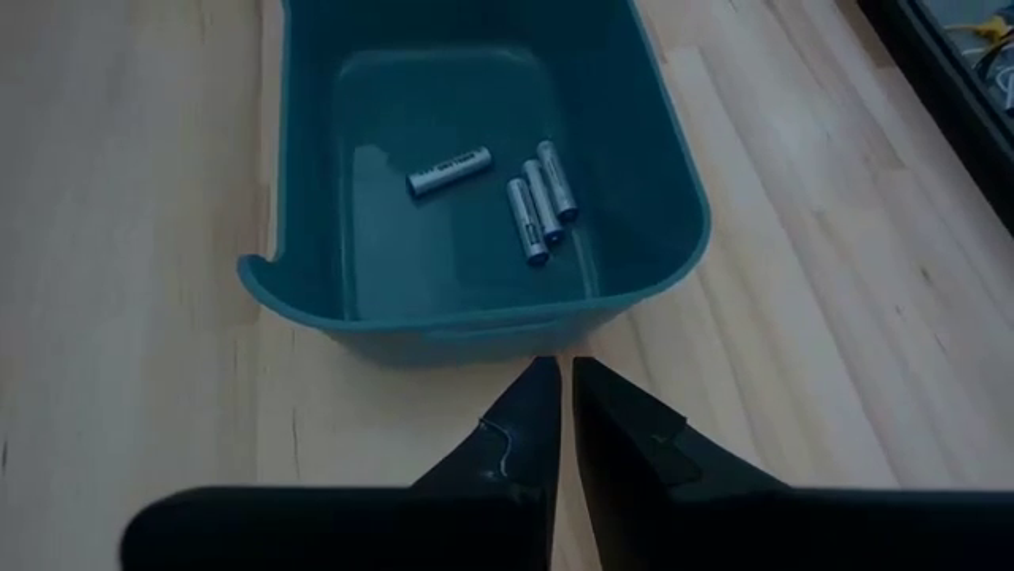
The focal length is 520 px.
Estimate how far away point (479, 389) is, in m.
0.21
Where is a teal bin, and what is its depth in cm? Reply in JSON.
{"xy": [474, 324], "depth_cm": 14.7}
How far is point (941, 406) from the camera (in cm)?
23.1
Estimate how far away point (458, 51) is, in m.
0.28
